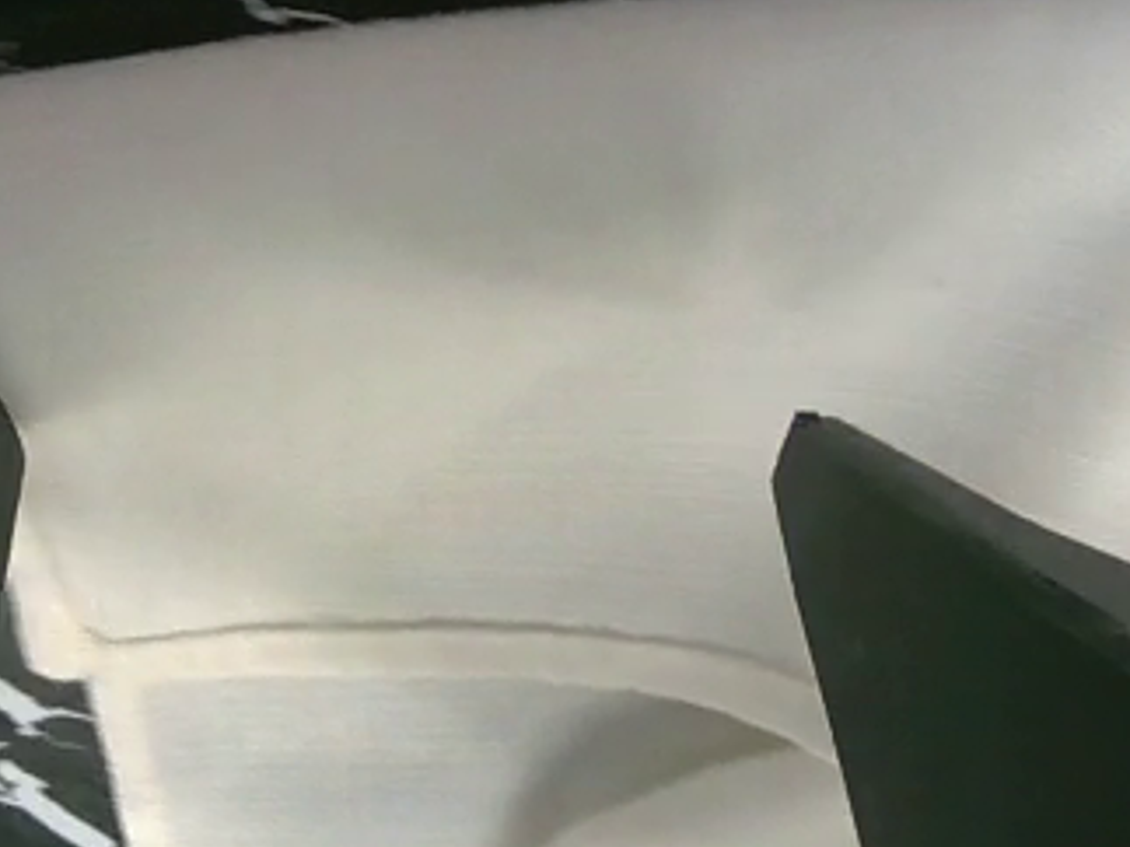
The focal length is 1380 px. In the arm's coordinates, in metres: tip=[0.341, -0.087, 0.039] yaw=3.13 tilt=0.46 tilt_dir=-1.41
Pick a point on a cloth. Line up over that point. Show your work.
Cloth: pixel (404, 344)
Going straight down, the gripper lands at: (402, 343)
Gap right in the picture ≈ 0.000 m
Gap up in the picture ≈ -0.001 m
Picture right, in the arm's axes = (cos(yaw), sin(yaw)) = (cos(3.13), sin(3.13)) = (-1.000, 0.012)
Picture up, in the arm's axes = (-sin(yaw), cos(yaw)) = (-0.012, -1.000)
Move = gap right × picture right + gap up × picture up = 0.000 × (-1.000, 0.012) + (-0.001) × (-0.012, -1.000) = (0.000, 0.001) m
New position = tip + move = (0.341, -0.087) + (0.000, 0.001) = (0.341, -0.086) m
Distance to move = √(0.000² + 0.001²) = 0.001 m
Lined up already (within 0.02 m)? 0.001 < 0.02, so yes
